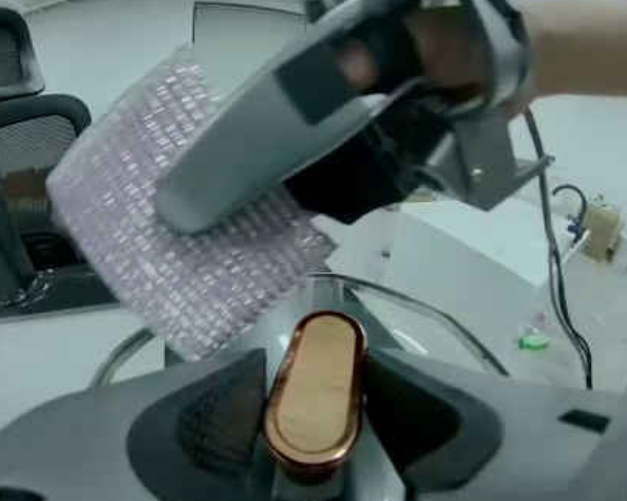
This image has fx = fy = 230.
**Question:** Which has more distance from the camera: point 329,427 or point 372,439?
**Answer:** point 372,439

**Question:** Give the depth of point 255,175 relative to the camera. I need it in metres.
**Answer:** approx. 0.082 m

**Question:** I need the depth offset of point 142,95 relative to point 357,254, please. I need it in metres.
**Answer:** approx. -1.729 m

